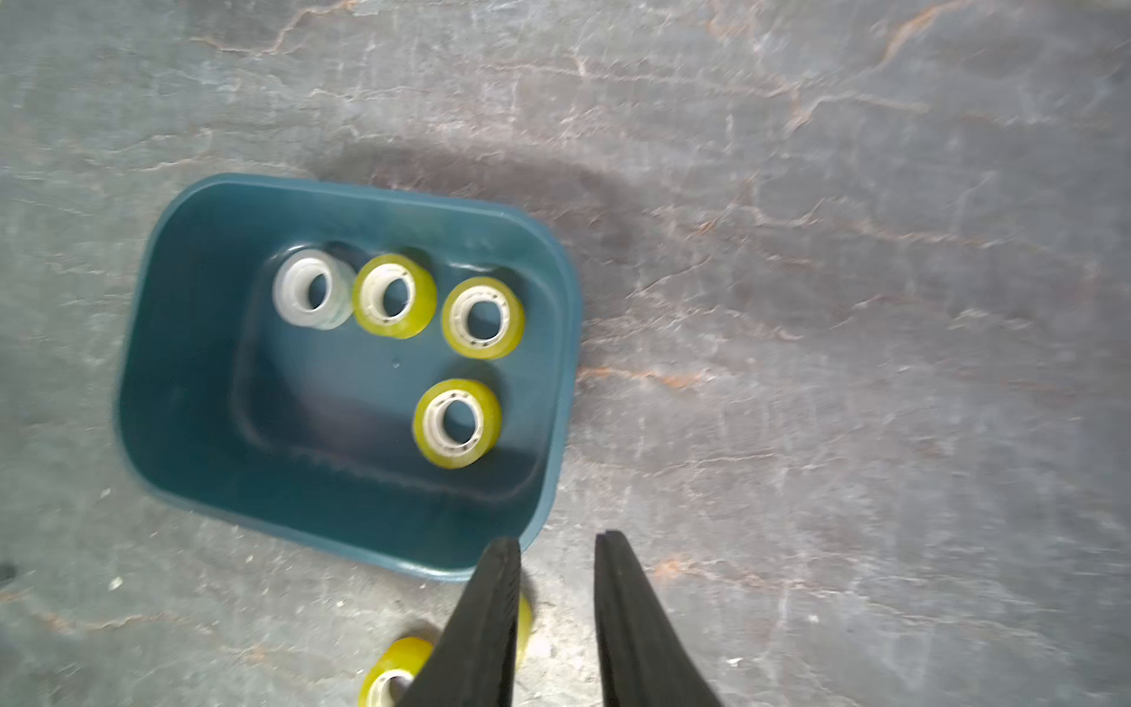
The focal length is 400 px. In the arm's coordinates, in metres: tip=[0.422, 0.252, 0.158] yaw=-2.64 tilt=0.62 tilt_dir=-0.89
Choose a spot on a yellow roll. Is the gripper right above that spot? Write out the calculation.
Yellow roll: pixel (449, 452)
Where the gripper would land: (590, 471)
Error right in the picture ≈ -0.081 m
Error up in the picture ≈ 0.010 m
Picture right, in the arm's axes = (cos(yaw), sin(yaw)) = (cos(-2.64), sin(-2.64)) = (-0.877, -0.481)
Picture up, in the arm's axes = (-sin(yaw), cos(yaw)) = (0.481, -0.877)
Move = error right * picture right + error up * picture up = -0.081 * (-0.877, -0.481) + 0.010 * (0.481, -0.877) = (0.076, 0.030) m
New position = tip + move = (0.422, 0.252) + (0.076, 0.030) = (0.498, 0.282) m
Length of the move = sqrt(0.076^2 + 0.030^2) = 0.082 m
Lined up (within 0.02 m)? 0.082 >= 0.02, so no
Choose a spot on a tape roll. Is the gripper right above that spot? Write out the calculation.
Tape roll: pixel (390, 268)
Where the gripper would land: (590, 471)
Error right in the picture ≈ -0.124 m
Error up in the picture ≈ 0.116 m
Picture right, in the arm's axes = (cos(yaw), sin(yaw)) = (cos(-2.64), sin(-2.64)) = (-0.877, -0.481)
Picture up, in the arm's axes = (-sin(yaw), cos(yaw)) = (0.481, -0.877)
Move = error right * picture right + error up * picture up = -0.124 * (-0.877, -0.481) + 0.116 * (0.481, -0.877) = (0.165, -0.042) m
New position = tip + move = (0.422, 0.252) + (0.165, -0.042) = (0.587, 0.210) m
Length of the move = sqrt(0.165^2 + (-0.042)^2) = 0.170 m
Lined up (within 0.02 m)? 0.170 >= 0.02, so no
